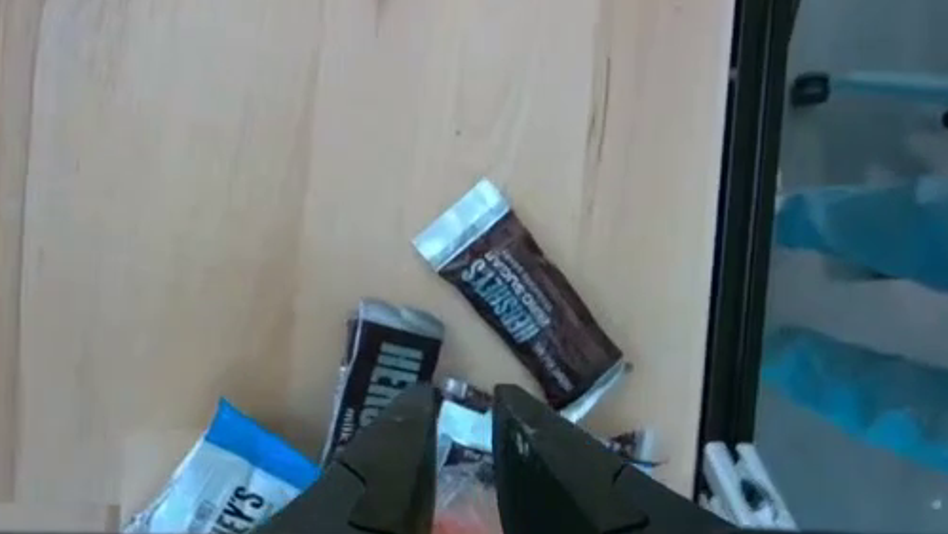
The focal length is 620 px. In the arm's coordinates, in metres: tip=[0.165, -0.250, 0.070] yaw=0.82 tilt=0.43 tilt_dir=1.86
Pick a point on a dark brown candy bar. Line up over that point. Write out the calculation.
Dark brown candy bar: at (477, 246)
Where the gripper would land: (386, 376)
Offset right in the picture ≈ 0.027 m
Offset up in the picture ≈ 0.039 m
Picture right, in the arm's axes = (cos(yaw), sin(yaw)) = (cos(0.82), sin(0.82)) = (0.682, 0.731)
Picture up, in the arm's axes = (-sin(yaw), cos(yaw)) = (-0.731, 0.682)
Move = offset right × picture right + offset up × picture up = 0.027 × (0.682, 0.731) + 0.039 × (-0.731, 0.682) = (-0.010, 0.046) m
Target = tip + move = (0.165, -0.250) + (-0.010, 0.046) = (0.155, -0.204) m
Length of the move = √((-0.010)² + 0.046²) = 0.047 m
Lined up already (within 0.02 m)? 0.047 ≥ 0.02, so no
